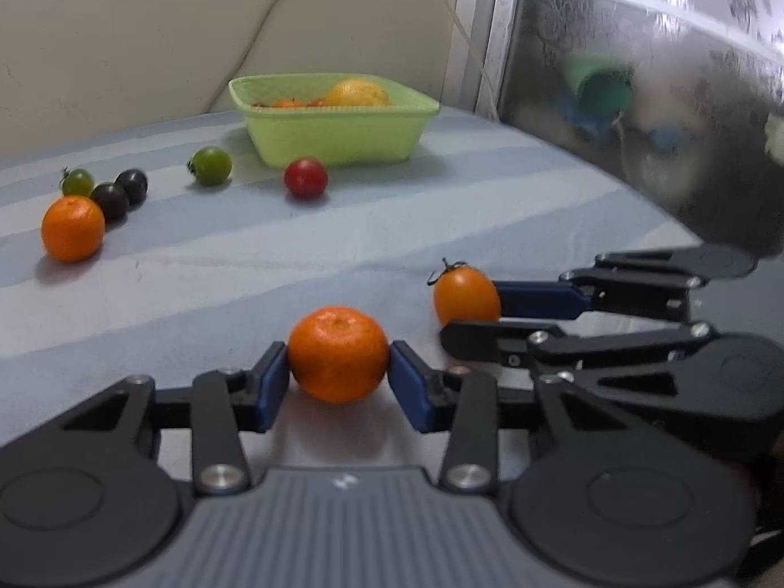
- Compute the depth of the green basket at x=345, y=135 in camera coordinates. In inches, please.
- 12.6 inches
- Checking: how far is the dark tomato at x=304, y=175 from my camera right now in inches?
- 11.0 inches
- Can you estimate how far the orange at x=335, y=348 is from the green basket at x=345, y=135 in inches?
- 8.8 inches
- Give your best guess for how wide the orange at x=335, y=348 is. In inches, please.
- 1.3 inches
